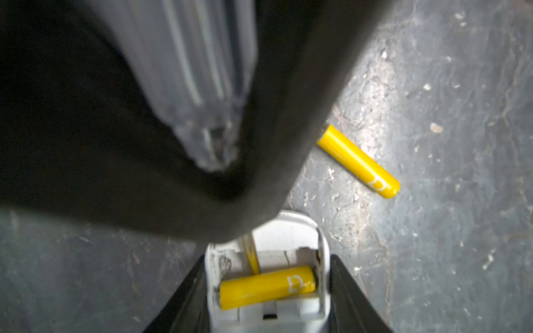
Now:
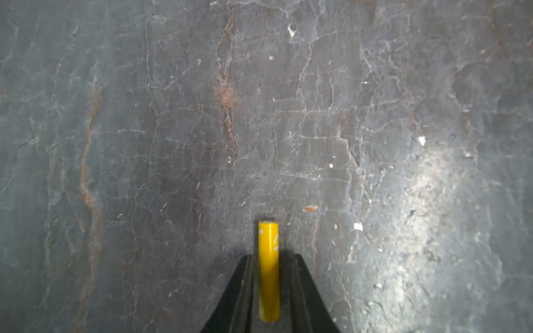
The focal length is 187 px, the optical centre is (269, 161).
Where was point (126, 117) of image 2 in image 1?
out of view
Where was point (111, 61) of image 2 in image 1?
out of view
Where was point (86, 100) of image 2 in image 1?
out of view
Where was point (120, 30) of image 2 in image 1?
out of view
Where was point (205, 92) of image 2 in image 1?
out of view
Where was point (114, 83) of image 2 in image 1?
out of view
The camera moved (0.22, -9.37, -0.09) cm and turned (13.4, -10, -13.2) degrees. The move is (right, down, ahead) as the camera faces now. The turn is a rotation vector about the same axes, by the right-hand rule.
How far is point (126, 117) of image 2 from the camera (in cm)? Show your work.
Match in image 1: out of view, so can't triangulate
Depth ≈ 12.9 cm
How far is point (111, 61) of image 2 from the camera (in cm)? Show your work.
Match in image 1: out of view, so can't triangulate
Depth ≈ 13.7 cm
